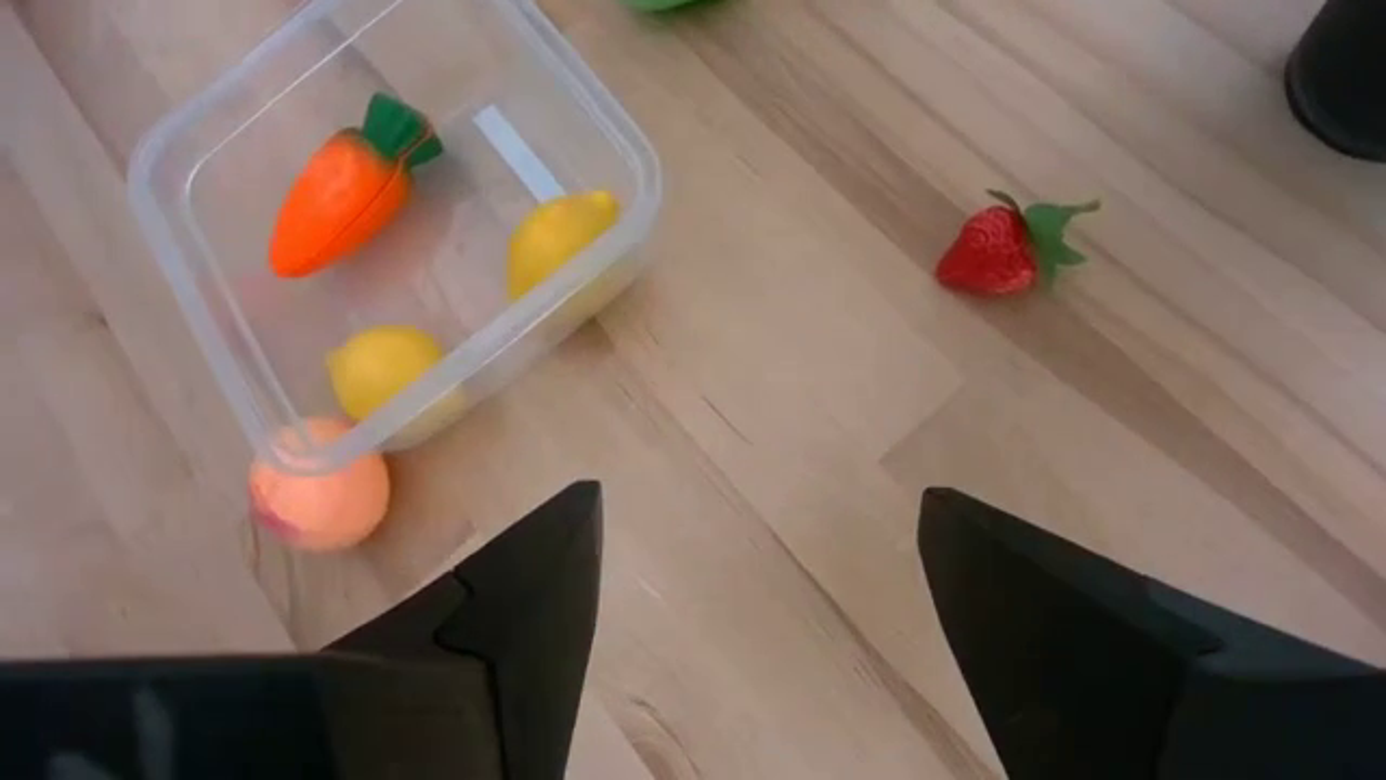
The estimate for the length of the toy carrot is 93 millimeters.
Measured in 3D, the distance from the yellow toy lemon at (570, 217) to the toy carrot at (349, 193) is 103 millimeters.
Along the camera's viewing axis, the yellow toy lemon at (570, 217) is 262 millimeters out.
